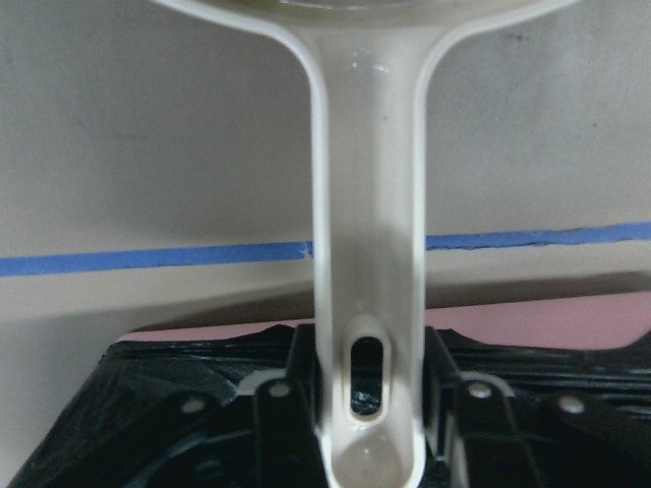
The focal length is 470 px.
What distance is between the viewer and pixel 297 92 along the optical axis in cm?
19.6

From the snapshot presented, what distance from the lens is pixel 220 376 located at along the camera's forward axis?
15.9 cm

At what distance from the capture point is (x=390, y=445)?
0.144m

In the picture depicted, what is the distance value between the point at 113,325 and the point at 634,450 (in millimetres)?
209

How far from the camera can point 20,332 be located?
219 millimetres

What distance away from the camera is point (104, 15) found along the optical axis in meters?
0.176

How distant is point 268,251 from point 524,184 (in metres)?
0.124

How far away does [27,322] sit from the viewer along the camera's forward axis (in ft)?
0.716

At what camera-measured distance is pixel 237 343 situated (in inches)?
6.70

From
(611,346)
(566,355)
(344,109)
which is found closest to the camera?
(344,109)

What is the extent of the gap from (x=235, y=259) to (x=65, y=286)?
0.255 feet

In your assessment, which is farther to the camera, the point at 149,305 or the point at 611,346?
the point at 149,305

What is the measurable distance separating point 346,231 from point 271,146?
0.078m

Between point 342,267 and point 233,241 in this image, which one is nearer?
point 342,267

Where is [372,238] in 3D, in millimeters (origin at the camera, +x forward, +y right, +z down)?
(141, 13, -1)

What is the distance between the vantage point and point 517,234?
0.750 feet

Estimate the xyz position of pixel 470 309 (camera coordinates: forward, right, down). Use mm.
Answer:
(214, 64, 30)

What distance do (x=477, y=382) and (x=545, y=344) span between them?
8.9 centimetres

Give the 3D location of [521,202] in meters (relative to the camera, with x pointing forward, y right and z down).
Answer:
(0.223, 0.091, -0.019)

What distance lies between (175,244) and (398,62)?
0.128 meters

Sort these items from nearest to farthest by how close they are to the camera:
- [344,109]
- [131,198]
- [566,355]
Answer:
[344,109]
[566,355]
[131,198]

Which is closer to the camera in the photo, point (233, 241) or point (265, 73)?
point (265, 73)

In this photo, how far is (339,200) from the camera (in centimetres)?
14.0
